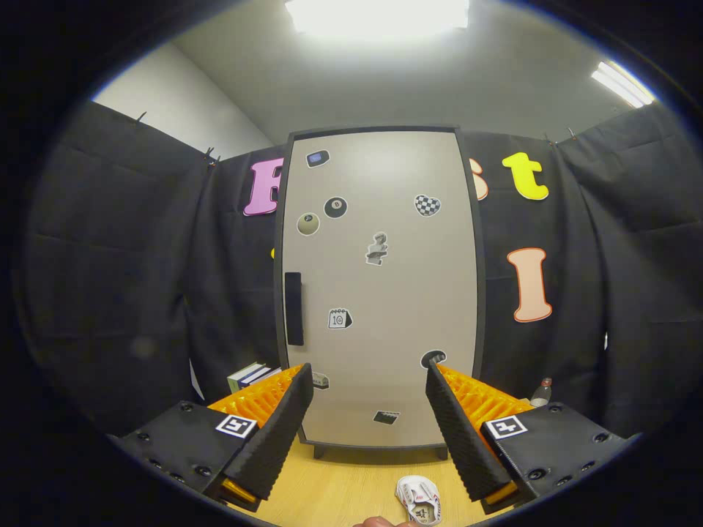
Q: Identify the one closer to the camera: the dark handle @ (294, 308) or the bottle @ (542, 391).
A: Comparing how far the dark handle @ (294, 308) and the bottle @ (542, 391) are from the camera, the nearer is the dark handle.
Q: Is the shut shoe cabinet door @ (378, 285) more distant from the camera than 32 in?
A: Nope.
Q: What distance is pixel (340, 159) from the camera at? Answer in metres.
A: The distance from the camera to pixel (340, 159) is 0.449 m.
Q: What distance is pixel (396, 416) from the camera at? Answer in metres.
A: The distance between the lens and pixel (396, 416) is 0.379 m.
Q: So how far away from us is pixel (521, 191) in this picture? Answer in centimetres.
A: Measured from the camera, pixel (521, 191) is 75.6 cm away.
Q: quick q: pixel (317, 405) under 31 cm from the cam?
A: Nope.
